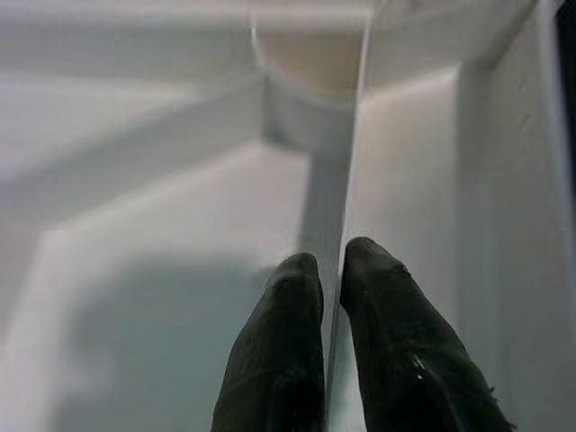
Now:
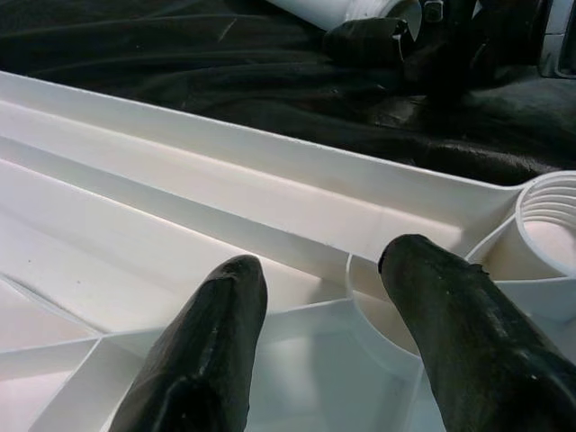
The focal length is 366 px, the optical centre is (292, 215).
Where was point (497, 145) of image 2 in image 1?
out of view
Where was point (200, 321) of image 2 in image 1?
on the gripper
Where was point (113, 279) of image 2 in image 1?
out of view
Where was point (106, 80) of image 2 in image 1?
out of view
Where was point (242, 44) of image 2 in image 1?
out of view
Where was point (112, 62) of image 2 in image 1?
out of view
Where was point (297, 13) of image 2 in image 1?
out of view
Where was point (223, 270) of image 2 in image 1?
on the gripper
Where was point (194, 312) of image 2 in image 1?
on the gripper
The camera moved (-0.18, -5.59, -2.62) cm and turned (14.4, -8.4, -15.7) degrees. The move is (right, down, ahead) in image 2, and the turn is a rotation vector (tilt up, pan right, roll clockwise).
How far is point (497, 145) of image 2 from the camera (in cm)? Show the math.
In image 1: out of view, so can't triangulate
Depth ≈ 20.1 cm
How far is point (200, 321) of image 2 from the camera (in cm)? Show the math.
In image 1: it moves with the camera, so can't triangulate
Depth ≈ 6.7 cm
